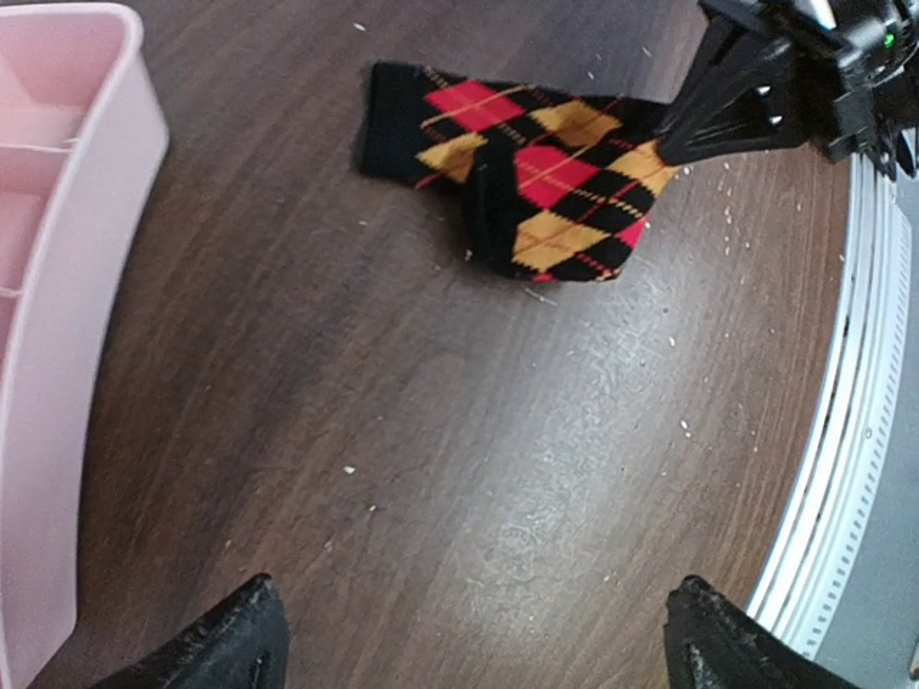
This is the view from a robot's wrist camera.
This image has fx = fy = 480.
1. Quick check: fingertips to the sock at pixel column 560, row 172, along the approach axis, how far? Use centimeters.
roughly 19.0 cm
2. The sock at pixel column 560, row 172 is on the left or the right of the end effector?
right
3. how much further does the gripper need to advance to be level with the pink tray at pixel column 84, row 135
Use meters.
roughly 0.079 m
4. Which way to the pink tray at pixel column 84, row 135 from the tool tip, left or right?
left
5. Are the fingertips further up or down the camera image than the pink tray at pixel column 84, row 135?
down
